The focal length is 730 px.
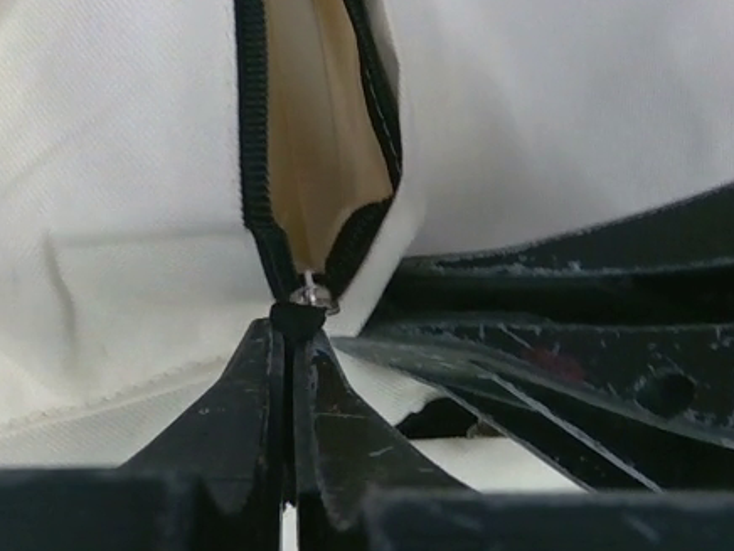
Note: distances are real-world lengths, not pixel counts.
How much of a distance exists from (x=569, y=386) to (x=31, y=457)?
133 mm

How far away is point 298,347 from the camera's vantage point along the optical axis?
12.7 centimetres

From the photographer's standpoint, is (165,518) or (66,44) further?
(66,44)

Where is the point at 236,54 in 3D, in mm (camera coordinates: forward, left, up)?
(171, 32, 53)

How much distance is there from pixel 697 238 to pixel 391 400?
94mm

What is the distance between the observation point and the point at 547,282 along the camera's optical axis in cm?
14.6

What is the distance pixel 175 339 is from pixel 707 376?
0.379 ft

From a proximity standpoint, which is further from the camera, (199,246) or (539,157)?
(539,157)

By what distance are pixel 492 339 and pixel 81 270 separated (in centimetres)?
9.7

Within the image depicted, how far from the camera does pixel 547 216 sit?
21.6cm

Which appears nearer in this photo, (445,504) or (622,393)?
(445,504)

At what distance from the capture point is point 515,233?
0.703ft

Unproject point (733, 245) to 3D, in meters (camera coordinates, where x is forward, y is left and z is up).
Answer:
(0.123, -0.058, 0.005)

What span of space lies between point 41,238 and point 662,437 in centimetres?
13.9

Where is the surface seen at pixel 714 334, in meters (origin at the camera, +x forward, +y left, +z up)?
(0.119, -0.054, -0.009)

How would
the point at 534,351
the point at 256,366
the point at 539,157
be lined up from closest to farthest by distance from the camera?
1. the point at 256,366
2. the point at 534,351
3. the point at 539,157

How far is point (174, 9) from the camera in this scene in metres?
0.17

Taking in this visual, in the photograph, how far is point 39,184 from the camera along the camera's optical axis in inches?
6.61

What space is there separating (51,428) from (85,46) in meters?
0.10

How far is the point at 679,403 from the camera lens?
0.12 meters

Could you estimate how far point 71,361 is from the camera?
0.17 metres

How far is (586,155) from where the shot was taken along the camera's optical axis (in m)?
0.22

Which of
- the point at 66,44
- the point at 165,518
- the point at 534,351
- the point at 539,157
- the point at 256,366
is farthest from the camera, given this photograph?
the point at 539,157
